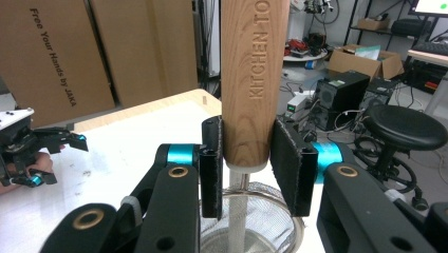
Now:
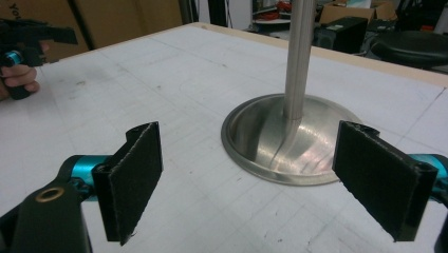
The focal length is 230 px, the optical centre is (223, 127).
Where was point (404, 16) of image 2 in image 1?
[410, 70]
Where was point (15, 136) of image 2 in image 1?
[27, 239]
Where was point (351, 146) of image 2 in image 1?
on the gripper
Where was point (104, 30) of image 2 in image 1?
[122, 59]
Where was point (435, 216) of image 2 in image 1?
out of view
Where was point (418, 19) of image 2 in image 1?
[423, 75]
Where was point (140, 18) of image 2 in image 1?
[156, 50]
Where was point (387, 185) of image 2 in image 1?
on the gripper
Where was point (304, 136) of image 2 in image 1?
out of view
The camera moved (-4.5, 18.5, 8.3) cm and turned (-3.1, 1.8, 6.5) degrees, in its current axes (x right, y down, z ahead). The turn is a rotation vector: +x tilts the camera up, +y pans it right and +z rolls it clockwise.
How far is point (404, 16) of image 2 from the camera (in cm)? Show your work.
Same point in image 1: (410, 70)
Lens distortion: small
Corrected for the turn = (410, 70) rotated by (3.1, -1.8, -6.5) degrees = (393, 38)
Parallax in y = 38 - 16 = 22 px
Pixels from centre = 38 - 127 = -89 px
Depth = (focal length · move down - pixels from centre · move ahead) / parallax = (230 · 18.5 - (-89) · 8.3) / 22 = (4255 - (-738.7)) / 22 = 4993.7 / 22 = 227.0 cm
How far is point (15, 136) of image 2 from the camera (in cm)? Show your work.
Same point in image 1: (27, 239)
Lens distortion: small
Corrected for the turn = (27, 239) rotated by (3.1, -1.8, -6.5) degrees = (33, 248)
Parallax in y = 248 - 136 = 112 px
Pixels from centre = 248 - 127 = 121 px
Depth = (focal length · move down - pixels from centre · move ahead) / parallax = (230 · 18.5 - 121 · 8.3) / 112 = (4255 - 1004.3) / 112 = 3250.7 / 112 = 29.0 cm
